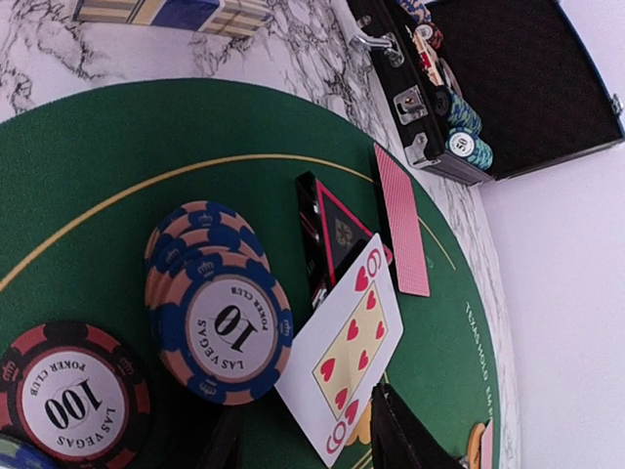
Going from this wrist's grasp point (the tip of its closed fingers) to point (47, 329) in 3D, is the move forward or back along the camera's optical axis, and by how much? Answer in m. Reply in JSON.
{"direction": "back", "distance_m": 0.035}

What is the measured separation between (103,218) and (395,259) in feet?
0.488

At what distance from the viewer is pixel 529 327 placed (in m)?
0.399

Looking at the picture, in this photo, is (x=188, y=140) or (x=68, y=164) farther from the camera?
(x=188, y=140)

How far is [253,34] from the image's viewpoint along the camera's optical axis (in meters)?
0.156

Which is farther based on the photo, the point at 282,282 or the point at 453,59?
the point at 453,59

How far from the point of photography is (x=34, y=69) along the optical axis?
0.240ft

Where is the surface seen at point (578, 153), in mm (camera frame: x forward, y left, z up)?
(320, -347, 99)

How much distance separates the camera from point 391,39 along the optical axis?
244 millimetres

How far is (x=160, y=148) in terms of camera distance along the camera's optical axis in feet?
0.332

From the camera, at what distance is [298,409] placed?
10.4cm

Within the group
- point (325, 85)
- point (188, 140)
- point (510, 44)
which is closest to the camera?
point (188, 140)

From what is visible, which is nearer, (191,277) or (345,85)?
(191,277)

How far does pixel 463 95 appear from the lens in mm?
398

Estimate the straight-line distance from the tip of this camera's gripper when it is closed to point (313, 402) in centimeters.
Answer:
1.9

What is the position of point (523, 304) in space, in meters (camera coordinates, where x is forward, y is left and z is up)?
(0.408, -0.317, -0.104)

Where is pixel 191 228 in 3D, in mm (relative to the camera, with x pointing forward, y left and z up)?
(91, 31, 1)

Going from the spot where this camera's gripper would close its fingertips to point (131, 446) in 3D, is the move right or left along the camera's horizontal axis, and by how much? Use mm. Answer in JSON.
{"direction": "left", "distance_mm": 44}

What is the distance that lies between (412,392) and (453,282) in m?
0.116

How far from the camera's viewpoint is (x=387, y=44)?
24.0 centimetres

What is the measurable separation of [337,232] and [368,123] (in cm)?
11.4

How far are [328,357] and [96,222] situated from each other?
9.0cm

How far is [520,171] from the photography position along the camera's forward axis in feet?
1.204

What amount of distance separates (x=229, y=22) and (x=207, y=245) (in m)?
0.108

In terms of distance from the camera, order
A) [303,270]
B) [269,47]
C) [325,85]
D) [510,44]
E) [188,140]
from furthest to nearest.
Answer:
[510,44]
[325,85]
[269,47]
[303,270]
[188,140]

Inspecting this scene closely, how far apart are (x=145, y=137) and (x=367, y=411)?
0.146m

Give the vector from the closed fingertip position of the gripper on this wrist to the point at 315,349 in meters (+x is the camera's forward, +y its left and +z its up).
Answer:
(0.019, -0.003, 0.011)
